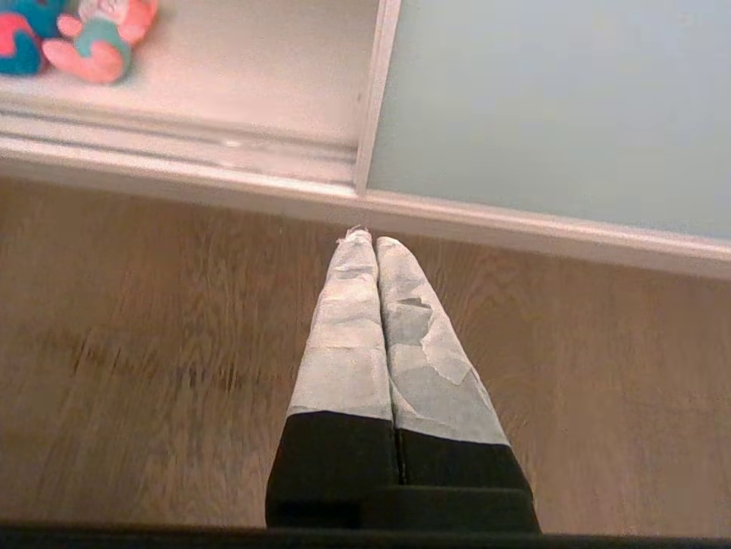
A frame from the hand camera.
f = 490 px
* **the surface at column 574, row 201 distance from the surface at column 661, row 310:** 0.267 m
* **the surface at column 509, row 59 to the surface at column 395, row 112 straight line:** 0.139 m
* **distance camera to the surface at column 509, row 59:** 0.499 m
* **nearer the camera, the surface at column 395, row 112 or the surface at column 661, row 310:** the surface at column 395, row 112
